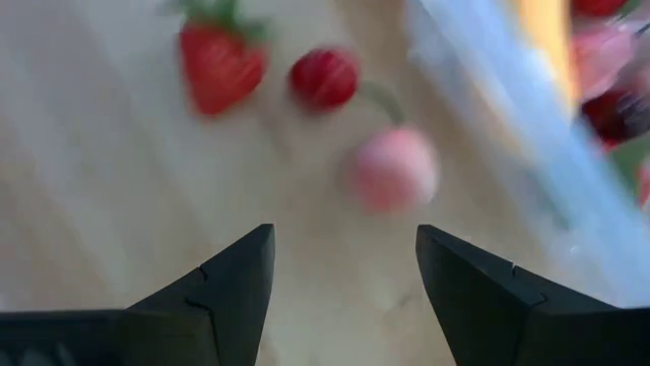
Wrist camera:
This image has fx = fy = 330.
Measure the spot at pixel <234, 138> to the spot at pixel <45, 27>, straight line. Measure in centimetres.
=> 8.1
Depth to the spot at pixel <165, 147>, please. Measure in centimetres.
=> 12.8
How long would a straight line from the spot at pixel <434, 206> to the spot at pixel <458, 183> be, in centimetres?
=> 1.5
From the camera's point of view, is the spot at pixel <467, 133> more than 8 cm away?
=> Yep.
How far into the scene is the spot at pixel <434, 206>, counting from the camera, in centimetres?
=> 13.9
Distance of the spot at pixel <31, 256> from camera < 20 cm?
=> Yep.
